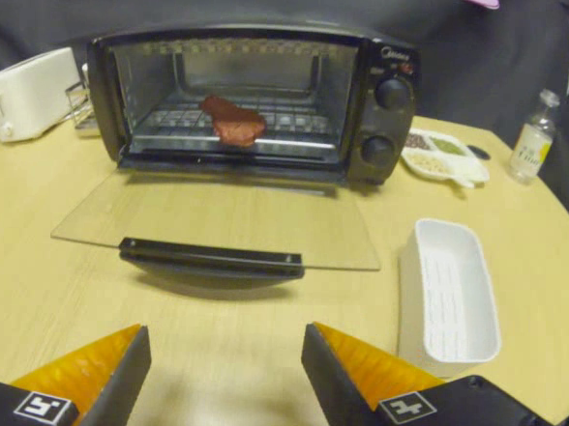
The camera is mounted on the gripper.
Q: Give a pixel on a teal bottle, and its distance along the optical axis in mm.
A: I don't see a teal bottle.
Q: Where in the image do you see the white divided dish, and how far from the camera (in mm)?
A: (443, 156), 461 millimeters
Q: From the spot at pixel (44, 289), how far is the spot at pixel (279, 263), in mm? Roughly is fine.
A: ~212 millimeters
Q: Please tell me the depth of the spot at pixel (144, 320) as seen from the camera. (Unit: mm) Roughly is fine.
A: ~210 millimeters
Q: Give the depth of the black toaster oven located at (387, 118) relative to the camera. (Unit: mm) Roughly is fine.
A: ~307 millimeters
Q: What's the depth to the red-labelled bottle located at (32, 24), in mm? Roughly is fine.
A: This image doesn't seem to have a red-labelled bottle in it.
